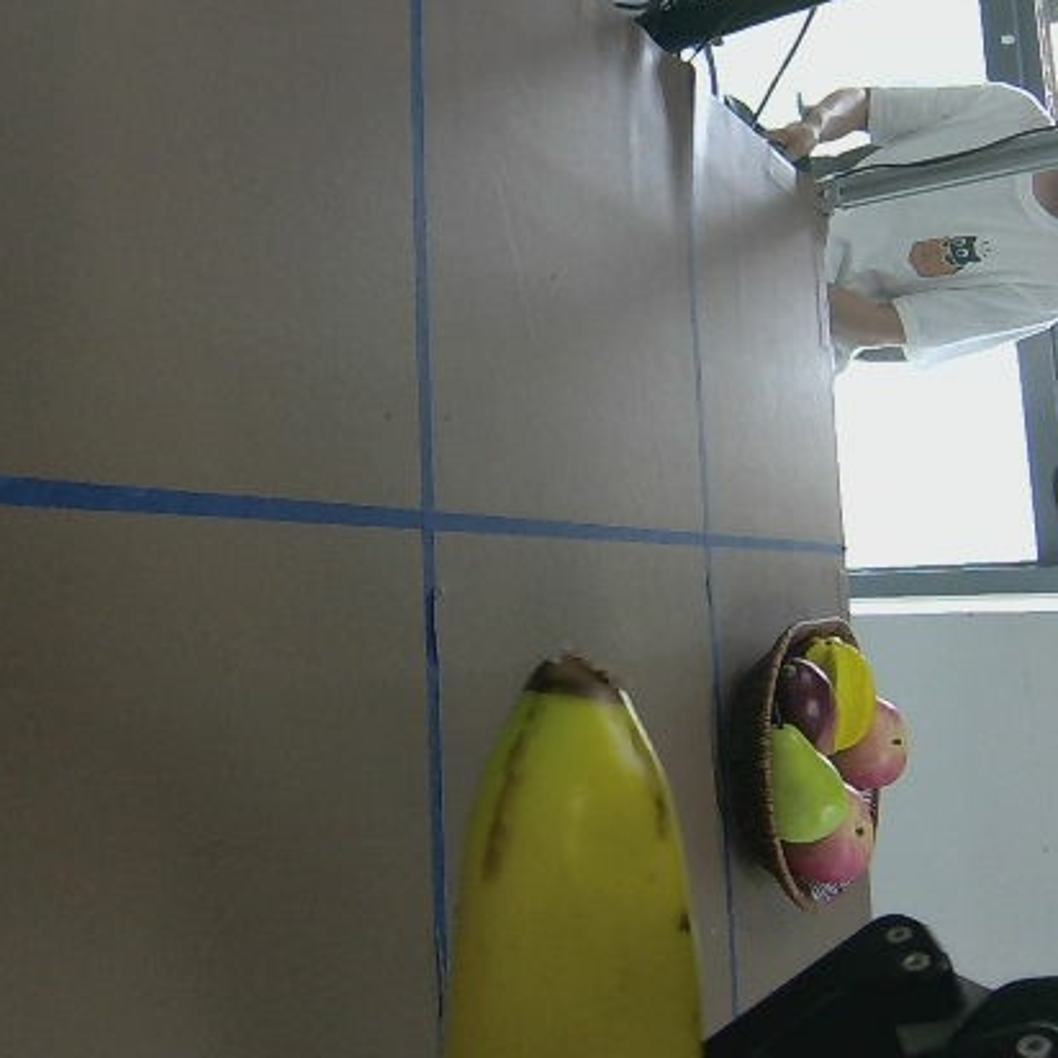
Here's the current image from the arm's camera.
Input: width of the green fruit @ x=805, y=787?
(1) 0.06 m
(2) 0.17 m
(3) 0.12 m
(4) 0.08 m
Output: (1) 0.06 m
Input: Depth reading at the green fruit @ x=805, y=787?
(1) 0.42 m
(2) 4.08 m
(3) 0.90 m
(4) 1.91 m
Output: (3) 0.90 m
